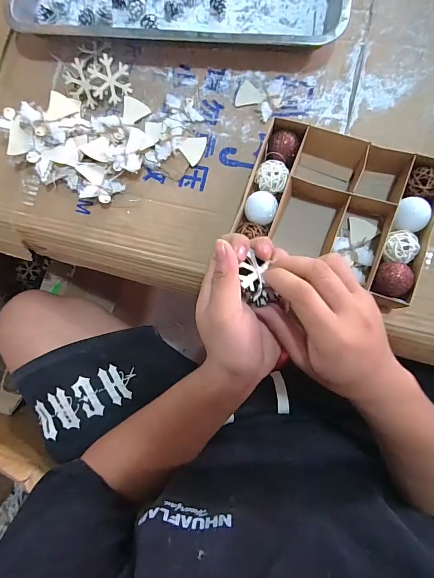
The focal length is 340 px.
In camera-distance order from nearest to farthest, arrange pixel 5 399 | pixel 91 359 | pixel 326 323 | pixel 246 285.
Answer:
pixel 326 323 → pixel 246 285 → pixel 91 359 → pixel 5 399

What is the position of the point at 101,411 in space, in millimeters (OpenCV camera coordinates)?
(-161, 170, 472)

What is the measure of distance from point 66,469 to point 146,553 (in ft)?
0.550

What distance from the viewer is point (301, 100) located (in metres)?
0.431

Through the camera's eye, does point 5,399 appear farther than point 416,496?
Yes

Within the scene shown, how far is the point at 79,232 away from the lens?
0.450 meters

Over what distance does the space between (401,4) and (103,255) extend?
0.500m

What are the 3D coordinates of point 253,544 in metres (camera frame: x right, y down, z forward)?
(0.027, 0.194, 0.257)

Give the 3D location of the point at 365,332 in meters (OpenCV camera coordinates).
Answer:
(0.112, 0.033, 0.255)

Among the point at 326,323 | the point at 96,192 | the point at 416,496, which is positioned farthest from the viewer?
the point at 96,192

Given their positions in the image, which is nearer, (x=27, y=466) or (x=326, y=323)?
(x=326, y=323)

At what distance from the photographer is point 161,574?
220 millimetres

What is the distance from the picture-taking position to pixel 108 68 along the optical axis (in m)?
0.439

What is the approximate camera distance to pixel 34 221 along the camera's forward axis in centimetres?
46.1

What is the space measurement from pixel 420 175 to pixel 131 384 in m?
0.454

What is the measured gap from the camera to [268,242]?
315 millimetres

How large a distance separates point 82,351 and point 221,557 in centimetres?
33.7

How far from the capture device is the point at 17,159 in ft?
1.471

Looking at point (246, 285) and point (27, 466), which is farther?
point (27, 466)

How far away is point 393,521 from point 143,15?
652mm

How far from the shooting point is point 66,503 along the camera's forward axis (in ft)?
0.998

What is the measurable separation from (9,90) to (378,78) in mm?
512

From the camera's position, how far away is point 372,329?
261mm
